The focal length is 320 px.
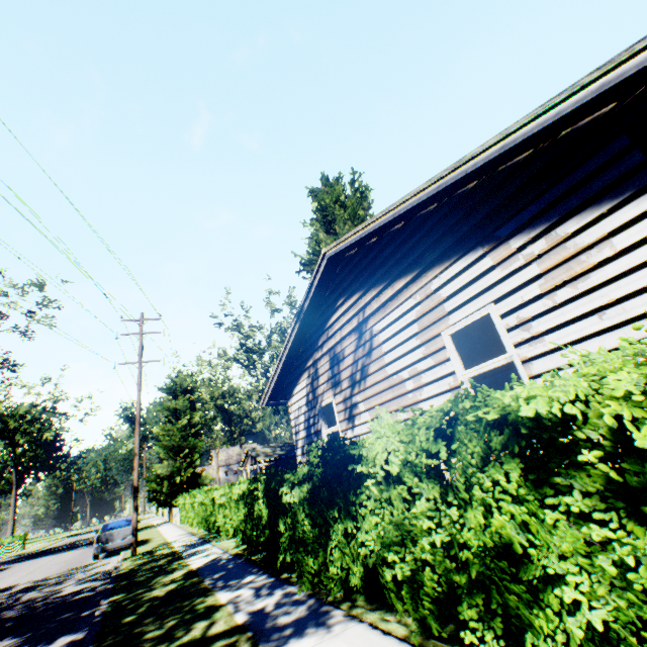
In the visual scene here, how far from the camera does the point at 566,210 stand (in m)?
3.92

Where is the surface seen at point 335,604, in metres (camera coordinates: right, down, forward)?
(0.17, 4.10, 4.72)

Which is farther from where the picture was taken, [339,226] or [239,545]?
[339,226]

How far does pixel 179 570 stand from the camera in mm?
9156

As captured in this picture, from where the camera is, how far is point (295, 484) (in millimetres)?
5984

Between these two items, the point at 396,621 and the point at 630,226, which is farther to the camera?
the point at 396,621

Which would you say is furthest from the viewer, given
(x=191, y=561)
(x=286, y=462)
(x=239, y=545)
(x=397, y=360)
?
(x=286, y=462)

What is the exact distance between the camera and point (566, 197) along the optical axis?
392 cm

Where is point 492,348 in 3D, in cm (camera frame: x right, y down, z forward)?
(531, 78, 1015)

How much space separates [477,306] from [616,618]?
3.58m

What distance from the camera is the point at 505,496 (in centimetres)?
265

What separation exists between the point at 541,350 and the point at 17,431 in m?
63.7

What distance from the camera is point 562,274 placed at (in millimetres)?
3938

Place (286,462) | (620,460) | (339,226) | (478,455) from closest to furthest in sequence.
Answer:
(620,460) < (478,455) < (339,226) < (286,462)

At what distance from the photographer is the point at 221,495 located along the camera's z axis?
14289mm

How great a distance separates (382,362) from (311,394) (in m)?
3.53

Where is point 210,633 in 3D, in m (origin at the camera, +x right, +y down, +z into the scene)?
(-1.61, 4.44, 4.63)

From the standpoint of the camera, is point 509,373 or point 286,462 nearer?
point 509,373

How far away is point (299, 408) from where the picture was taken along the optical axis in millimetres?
10461

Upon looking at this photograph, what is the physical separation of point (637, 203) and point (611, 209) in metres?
0.22

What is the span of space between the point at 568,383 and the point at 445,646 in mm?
2916

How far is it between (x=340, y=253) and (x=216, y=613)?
24.4ft

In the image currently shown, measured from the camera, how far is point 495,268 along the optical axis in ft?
15.4
